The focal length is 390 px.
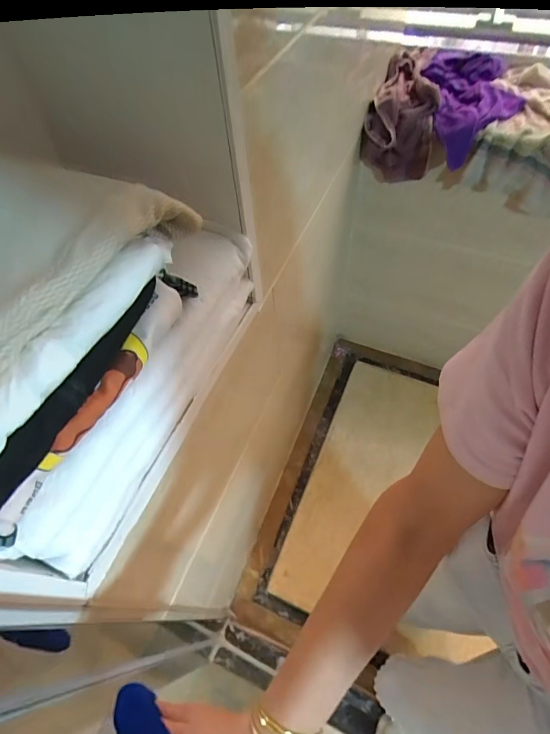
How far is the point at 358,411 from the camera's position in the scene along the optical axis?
4.665ft

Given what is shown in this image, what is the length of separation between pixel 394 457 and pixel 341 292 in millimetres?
600

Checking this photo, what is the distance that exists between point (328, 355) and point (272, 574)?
2.717 feet

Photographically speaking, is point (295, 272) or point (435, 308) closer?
point (295, 272)

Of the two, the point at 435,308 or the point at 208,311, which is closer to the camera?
the point at 208,311

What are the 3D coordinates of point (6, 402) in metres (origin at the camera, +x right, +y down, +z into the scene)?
(-0.176, 0.023, 0.252)

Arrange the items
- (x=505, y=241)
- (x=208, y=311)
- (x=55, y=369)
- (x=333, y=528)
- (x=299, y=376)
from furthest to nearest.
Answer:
(x=299, y=376)
(x=333, y=528)
(x=505, y=241)
(x=208, y=311)
(x=55, y=369)

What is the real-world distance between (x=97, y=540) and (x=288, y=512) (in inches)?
39.49

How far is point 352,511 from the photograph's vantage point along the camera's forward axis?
126.5 cm

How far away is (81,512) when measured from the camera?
0.35 meters

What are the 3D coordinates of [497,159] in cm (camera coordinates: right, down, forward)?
(48.6, -45.4, 84.4)

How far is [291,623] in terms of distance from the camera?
113.4cm

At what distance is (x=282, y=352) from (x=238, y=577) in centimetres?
73.0

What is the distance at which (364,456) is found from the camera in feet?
4.44

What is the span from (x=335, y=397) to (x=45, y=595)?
4.089 ft

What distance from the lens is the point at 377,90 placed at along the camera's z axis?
923 mm

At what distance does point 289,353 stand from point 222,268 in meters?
0.88

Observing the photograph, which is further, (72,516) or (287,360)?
(287,360)

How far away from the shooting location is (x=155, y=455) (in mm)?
442

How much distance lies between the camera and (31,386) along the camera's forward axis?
262 millimetres

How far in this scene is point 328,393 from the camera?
1569 millimetres

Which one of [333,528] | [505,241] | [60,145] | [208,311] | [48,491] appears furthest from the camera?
[333,528]

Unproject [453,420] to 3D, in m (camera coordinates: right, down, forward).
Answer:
(0.123, 0.037, 0.267)
